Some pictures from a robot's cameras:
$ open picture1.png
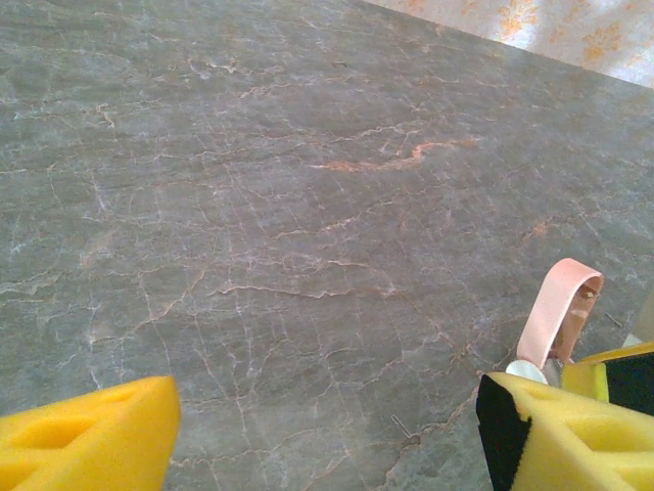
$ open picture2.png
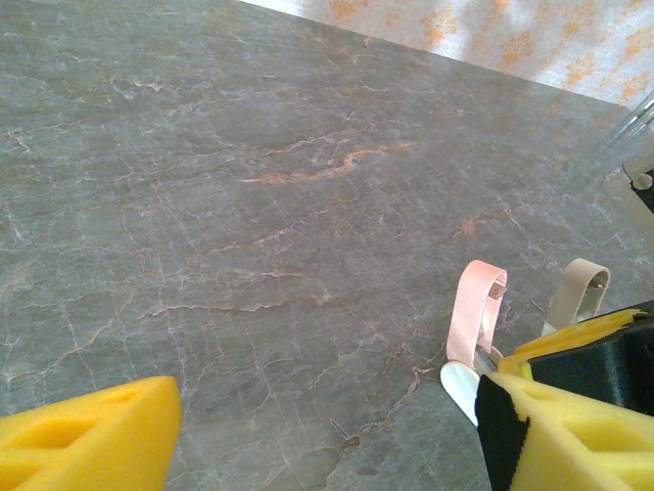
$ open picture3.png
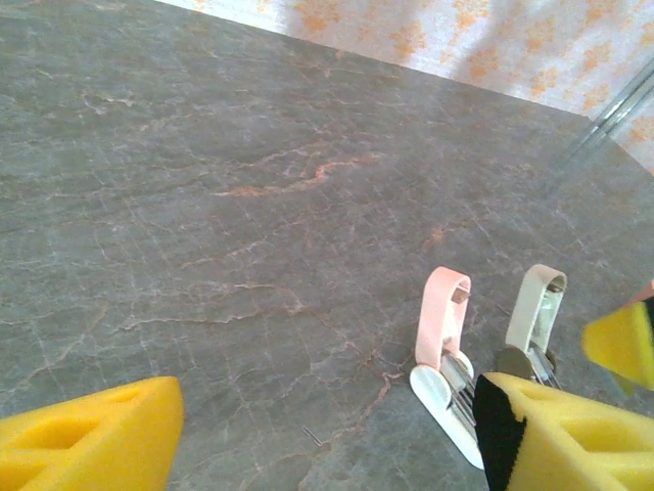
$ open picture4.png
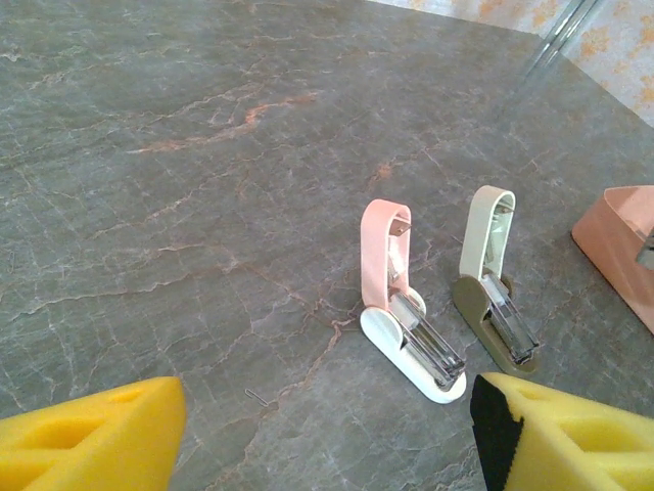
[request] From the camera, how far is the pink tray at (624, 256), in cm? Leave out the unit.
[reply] 31
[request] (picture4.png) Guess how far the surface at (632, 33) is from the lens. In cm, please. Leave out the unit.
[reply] 68
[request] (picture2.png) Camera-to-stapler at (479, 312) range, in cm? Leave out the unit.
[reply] 20
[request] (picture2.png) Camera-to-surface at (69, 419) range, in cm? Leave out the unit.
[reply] 7
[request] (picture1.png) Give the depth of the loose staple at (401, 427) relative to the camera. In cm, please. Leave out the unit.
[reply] 19
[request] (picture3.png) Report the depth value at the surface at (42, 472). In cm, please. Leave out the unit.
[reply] 6
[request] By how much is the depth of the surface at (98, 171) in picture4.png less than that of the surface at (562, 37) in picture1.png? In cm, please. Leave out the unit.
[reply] 32
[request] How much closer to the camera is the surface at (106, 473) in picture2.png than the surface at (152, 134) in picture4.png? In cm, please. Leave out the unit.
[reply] 20
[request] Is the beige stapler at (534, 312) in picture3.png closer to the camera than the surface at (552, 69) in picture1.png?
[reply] Yep.
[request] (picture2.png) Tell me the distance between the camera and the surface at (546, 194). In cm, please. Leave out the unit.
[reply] 42
